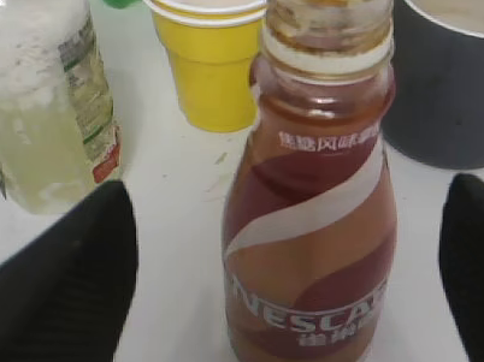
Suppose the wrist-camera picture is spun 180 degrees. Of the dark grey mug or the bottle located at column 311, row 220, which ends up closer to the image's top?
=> The bottle
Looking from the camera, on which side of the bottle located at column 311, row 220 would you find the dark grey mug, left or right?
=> Right
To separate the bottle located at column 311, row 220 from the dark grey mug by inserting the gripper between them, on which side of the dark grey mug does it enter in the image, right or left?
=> Left
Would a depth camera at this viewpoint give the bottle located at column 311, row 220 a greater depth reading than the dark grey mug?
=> No
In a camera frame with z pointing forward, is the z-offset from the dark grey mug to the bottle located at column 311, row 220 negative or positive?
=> Negative
